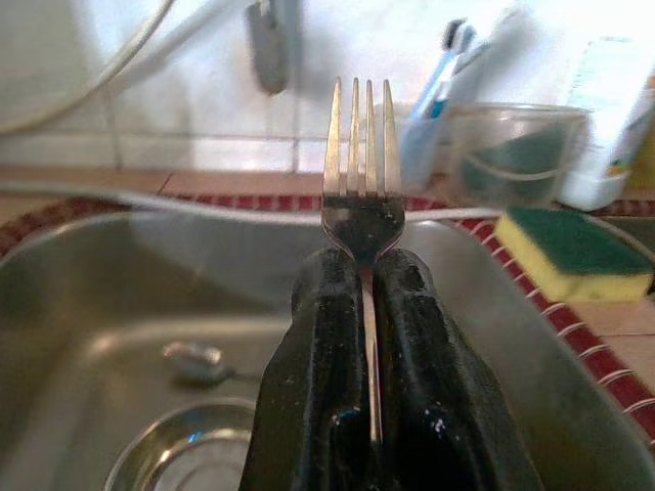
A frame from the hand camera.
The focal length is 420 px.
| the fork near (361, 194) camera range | 4.8 in. |
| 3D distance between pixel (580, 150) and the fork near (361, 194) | 14.7 in. |
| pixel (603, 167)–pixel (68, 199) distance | 19.8 in. |
